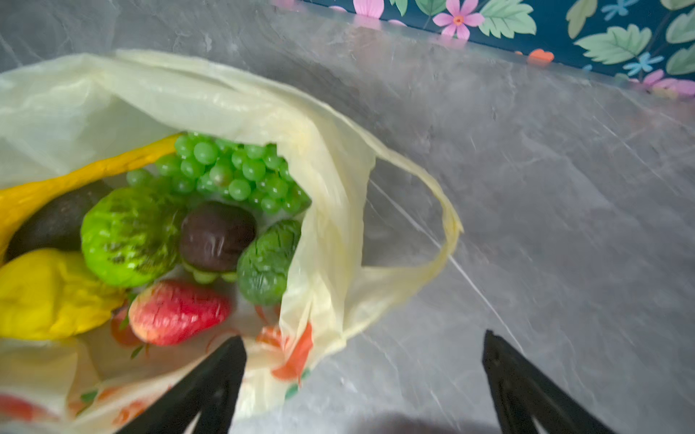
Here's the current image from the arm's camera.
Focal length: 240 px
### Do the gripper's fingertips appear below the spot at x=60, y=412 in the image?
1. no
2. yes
1

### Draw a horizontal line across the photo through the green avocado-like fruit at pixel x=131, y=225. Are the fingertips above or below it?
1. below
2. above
1

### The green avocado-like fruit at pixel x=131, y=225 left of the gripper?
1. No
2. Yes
2

